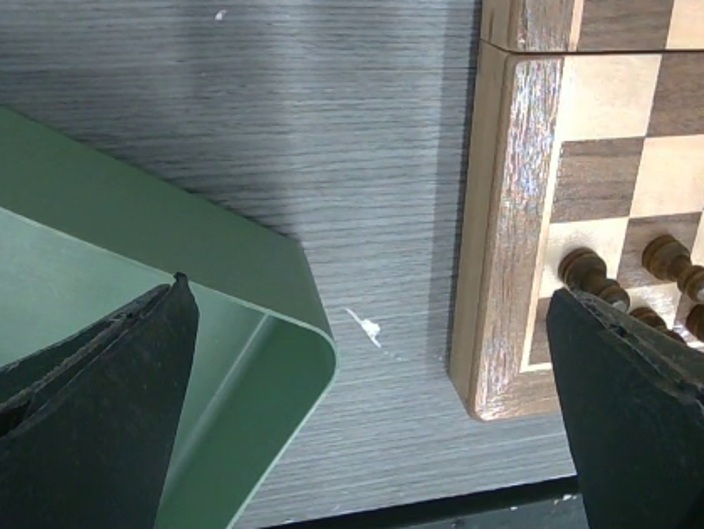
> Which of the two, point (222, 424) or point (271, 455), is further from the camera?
Point (222, 424) is deeper.
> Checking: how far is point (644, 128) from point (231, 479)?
Just about 0.178 m.
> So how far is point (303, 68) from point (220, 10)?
The distance is about 0.030 m.
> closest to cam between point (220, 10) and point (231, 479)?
Point (220, 10) is nearer the lens.
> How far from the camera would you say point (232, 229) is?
About 0.208 m.
